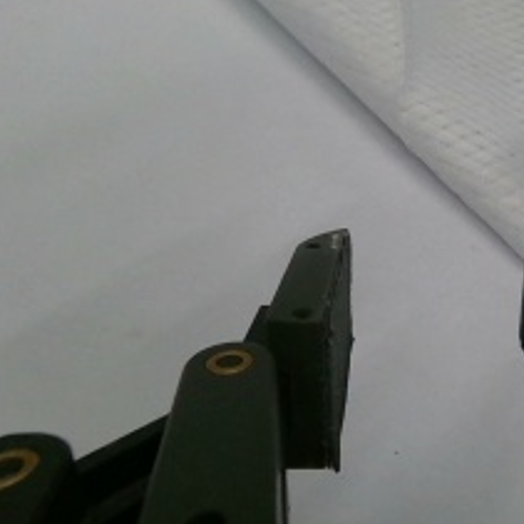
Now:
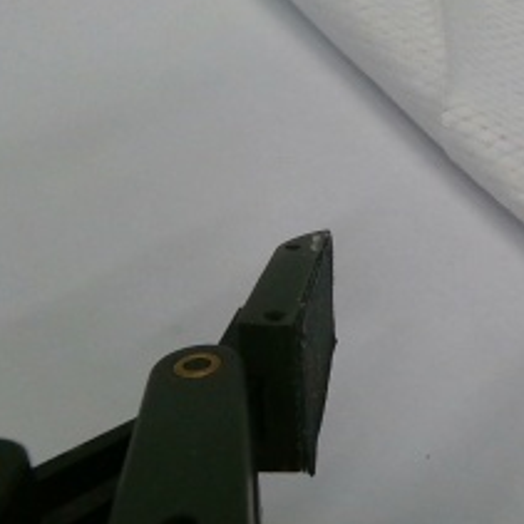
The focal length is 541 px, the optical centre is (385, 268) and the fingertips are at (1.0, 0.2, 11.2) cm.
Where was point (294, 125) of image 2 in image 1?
[272, 126]
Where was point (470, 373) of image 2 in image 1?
[450, 371]
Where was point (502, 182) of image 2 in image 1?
[467, 179]
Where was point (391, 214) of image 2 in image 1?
[369, 213]
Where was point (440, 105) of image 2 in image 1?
[398, 105]
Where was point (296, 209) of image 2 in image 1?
[286, 210]
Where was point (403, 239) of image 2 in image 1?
[381, 237]
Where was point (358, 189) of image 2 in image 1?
[338, 188]
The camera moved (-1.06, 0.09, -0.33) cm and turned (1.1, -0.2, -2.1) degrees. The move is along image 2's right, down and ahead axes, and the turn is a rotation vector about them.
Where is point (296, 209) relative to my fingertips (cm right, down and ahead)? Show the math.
Same point in image 1: (286, 210)
Lens distortion: small
With the camera's turn undone = (286, 210) rotated by (-1.1, 0.2, 2.1) degrees = (290, 217)
Parallax in y = 217 - 209 = 8 px, too small to triangulate
Depth by eye ≈ 18.0 cm
Right of the camera = (x - centre x) · depth / focal length = (296 - 385) · 18.0 / 541 = -3.0 cm
Down from the camera = (y - centre y) · depth / focal length = (209 - 268) · 18.0 / 541 = -2.0 cm
From the fingertips = (right, down, depth) - fingertips = (-3.0, -2.0, 18.0) - (1.0, 0.2, 11.2) = (-4.0, -2.2, 6.8) cm
If I closed now, would that point be between the fingertips? no
